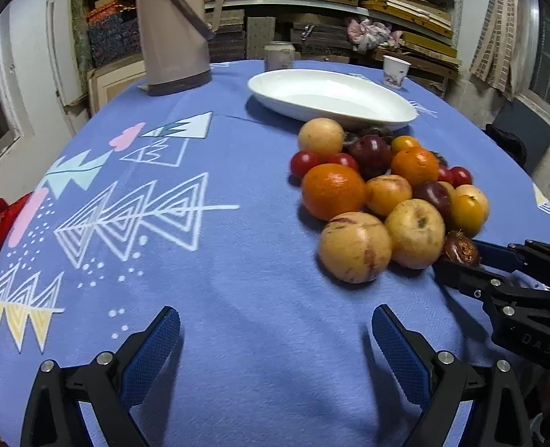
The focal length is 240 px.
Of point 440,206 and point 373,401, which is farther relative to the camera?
point 440,206

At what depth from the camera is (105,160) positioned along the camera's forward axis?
24.8 centimetres

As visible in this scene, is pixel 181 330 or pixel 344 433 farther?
pixel 181 330

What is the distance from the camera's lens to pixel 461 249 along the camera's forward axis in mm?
132

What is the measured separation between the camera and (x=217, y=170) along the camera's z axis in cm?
21.7

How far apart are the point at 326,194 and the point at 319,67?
60.7cm

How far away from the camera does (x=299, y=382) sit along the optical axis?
0.099 m

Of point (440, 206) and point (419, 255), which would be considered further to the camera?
point (440, 206)

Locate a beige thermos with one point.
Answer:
(175, 35)

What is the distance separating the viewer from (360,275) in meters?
0.126

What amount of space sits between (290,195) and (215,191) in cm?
6.3

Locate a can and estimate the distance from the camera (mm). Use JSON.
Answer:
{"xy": [279, 56], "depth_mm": 404}

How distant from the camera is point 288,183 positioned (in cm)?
20.3

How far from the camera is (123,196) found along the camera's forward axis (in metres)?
0.196

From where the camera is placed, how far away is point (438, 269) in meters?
0.136

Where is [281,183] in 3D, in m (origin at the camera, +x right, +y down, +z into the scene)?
(0.006, -0.035, 0.204)

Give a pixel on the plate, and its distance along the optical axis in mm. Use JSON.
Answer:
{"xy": [330, 99], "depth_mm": 357}

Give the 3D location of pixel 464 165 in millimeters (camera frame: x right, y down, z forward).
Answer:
(271, -90, 255)

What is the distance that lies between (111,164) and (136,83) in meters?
0.511

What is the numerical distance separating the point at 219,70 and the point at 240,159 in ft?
1.551

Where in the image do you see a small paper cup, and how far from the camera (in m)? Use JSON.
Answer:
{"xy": [394, 71], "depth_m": 0.465}
